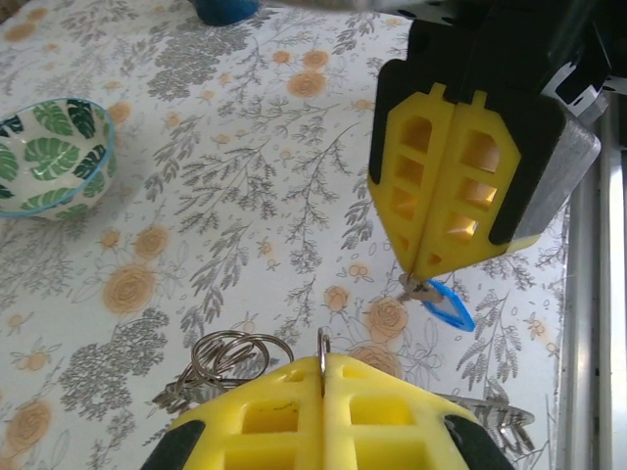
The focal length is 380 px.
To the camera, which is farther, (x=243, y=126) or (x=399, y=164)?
(x=243, y=126)

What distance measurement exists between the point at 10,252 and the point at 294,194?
9.80 inches

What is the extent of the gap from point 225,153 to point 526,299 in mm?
278

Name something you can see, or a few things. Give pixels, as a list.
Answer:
- blue key (450,305)
- thin split ring (322,349)

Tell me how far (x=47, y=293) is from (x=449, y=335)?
1.012 feet

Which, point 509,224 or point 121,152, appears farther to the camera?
point 121,152

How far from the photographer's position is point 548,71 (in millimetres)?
80

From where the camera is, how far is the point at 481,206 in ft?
0.344

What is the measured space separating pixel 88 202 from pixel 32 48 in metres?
0.318

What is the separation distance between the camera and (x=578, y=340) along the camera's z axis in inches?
9.87

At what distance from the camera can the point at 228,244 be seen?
309 millimetres

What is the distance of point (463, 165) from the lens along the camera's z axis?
0.101 metres

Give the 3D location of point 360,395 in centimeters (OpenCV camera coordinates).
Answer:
(0.8, 3.0, 7.2)

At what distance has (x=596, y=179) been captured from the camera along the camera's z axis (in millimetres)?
312

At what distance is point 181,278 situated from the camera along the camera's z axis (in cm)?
29.7

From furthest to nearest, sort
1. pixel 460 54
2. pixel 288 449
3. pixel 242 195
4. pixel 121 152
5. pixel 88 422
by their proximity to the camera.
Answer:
pixel 121 152 → pixel 242 195 → pixel 88 422 → pixel 460 54 → pixel 288 449

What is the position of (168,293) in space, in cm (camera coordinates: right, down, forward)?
(-11.4, 4.4, 29.2)

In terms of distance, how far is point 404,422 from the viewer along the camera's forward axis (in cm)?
7.0
